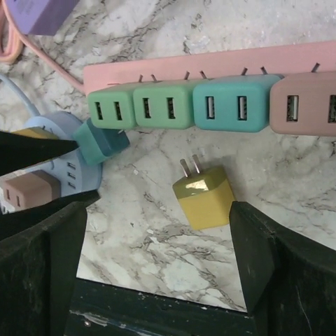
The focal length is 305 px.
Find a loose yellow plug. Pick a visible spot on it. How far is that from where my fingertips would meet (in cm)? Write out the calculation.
Where the fingertips would meet: pixel (158, 207), depth ≈ 14.9 cm
Loose yellow plug: pixel (204, 197), depth ≈ 24.1 cm
Forward = object depth - fingertip depth = 24.1 - 14.9 = 9.2 cm
Right of the fingertips ≈ 3.2 cm
Down from the fingertips ≈ 0.3 cm
Straight-line distance = √(forward² + right² + down²) = √(9.2² + 3.2² + 0.3²) = 9.7 cm
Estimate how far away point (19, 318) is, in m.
0.08
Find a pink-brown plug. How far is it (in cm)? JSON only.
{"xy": [24, 192], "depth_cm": 31.7}
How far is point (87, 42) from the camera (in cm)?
29.2
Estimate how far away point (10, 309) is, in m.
0.08
